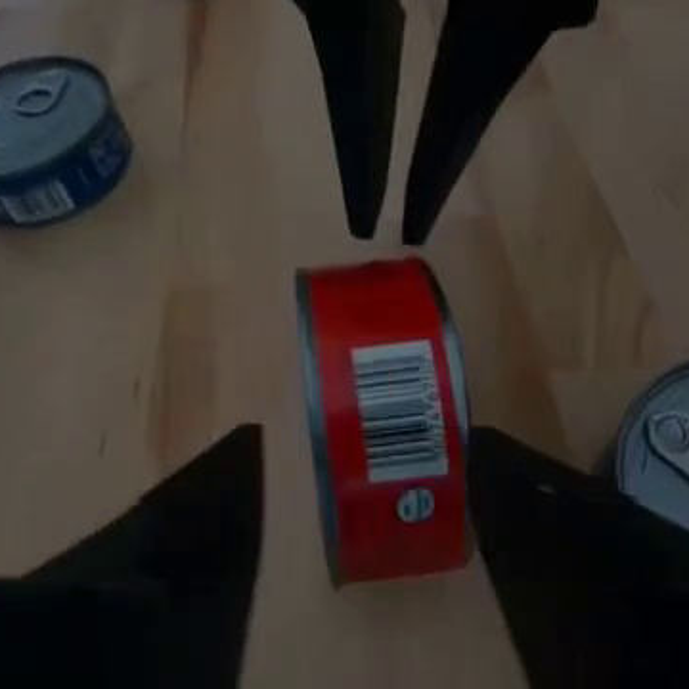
How far do you have to raise or lower the gripper, in its own frame, to point straight at the blue tin at (29, 136)?

5.1 centimetres up

Which side of the fingers is the blue tin at (29, 136) on, and how far over?

13.9 centimetres left

Is the red-labelled tin at (377, 333) positioned less than 2 centimetres from the arm's fingertips? Write 1 for yes and 0 for no.

0

